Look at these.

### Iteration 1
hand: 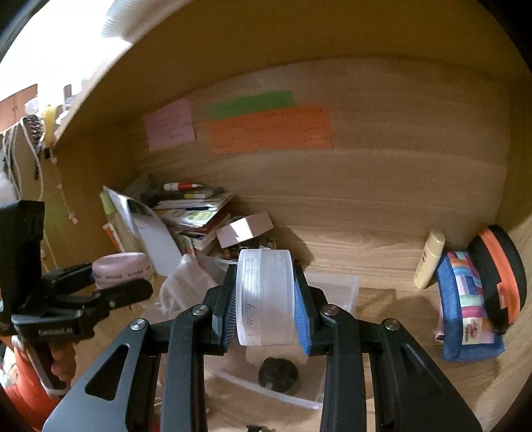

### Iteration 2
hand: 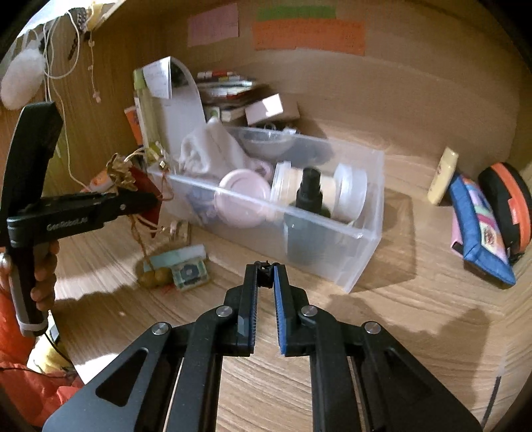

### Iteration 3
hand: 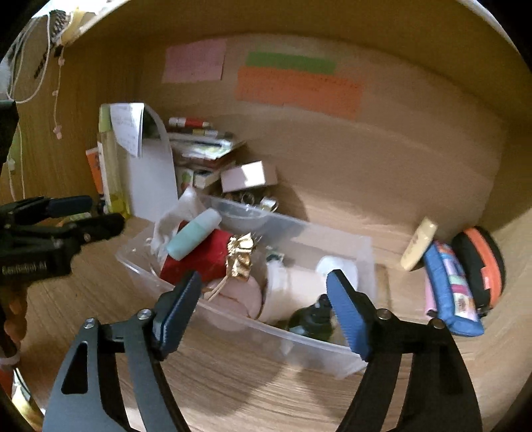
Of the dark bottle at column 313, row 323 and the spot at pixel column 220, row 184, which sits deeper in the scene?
The spot at pixel column 220, row 184.
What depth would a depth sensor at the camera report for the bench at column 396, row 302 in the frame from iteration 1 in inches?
About 9.8 inches.
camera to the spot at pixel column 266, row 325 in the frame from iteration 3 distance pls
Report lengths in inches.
About 5.2 inches.
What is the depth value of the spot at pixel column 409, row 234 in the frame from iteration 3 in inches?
About 12.1 inches.
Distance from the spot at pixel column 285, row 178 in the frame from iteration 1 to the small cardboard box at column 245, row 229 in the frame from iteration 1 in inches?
About 3.8 inches.
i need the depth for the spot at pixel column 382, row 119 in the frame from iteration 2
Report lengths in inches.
About 10.4 inches.
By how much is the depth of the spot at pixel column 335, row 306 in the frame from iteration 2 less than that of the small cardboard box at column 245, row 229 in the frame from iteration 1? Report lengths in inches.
5.6 inches.
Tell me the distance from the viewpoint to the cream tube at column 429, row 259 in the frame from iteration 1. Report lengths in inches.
About 8.7 inches.
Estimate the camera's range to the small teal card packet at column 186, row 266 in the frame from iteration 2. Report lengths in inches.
About 7.3 inches.
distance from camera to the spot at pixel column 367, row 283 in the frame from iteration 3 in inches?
About 7.2 inches.
